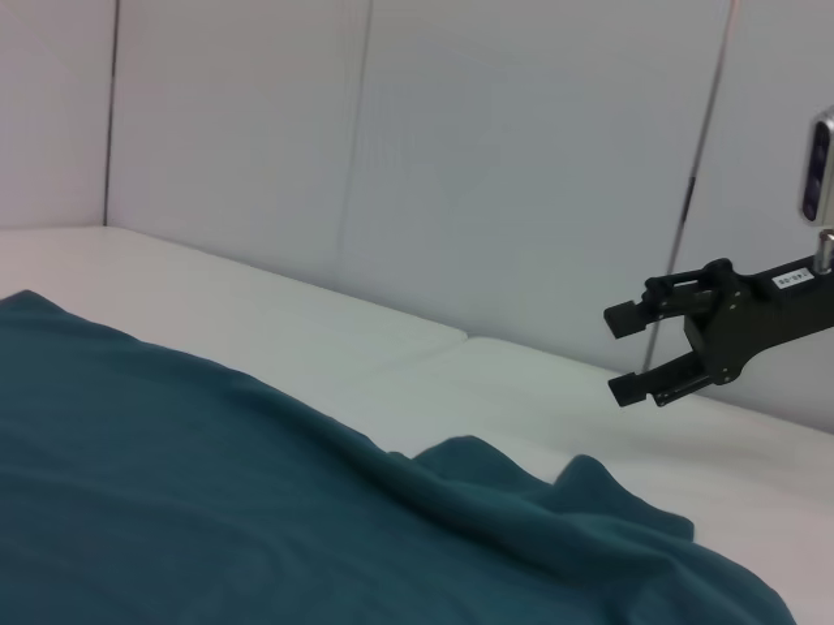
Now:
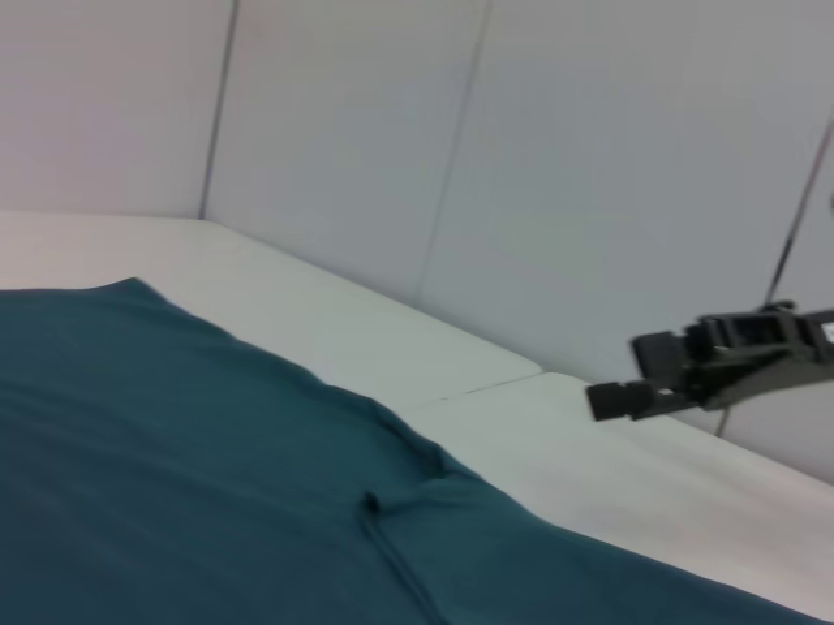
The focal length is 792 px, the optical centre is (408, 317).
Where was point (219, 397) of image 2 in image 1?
[119, 402]
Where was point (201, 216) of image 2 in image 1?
[104, 223]
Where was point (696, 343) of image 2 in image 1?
moved
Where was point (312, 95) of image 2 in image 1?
[202, 83]
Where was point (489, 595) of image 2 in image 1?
[410, 566]
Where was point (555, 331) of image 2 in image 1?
[477, 296]
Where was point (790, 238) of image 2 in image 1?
[691, 175]
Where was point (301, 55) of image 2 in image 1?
[186, 42]
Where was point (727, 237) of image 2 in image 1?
[631, 181]
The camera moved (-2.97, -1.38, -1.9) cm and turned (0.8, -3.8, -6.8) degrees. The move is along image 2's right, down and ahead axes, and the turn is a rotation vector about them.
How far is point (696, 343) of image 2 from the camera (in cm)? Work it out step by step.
Match in image 1: it moved, so can't triangulate
Depth by eye ≈ 47.7 cm
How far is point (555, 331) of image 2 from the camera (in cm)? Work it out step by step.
Match in image 1: (477, 296)
Lens distortion: small
Without the rotation = (477, 296) rotated by (-0.8, 3.8, 6.8) degrees = (532, 318)
Disparity in x = 532 − 555 = -23 px
Pixels from centre = 532 − 408 = 124 px
Depth = (focal length × move right − pixels from centre × move ahead) ÷ disparity = (792 × (-2.97) − 124 × (-1.9)) ÷ (-23) = (-2352.24 − (-235.6)) ÷ (-23) = -2116.64 ÷ (-23) = 92.0 cm
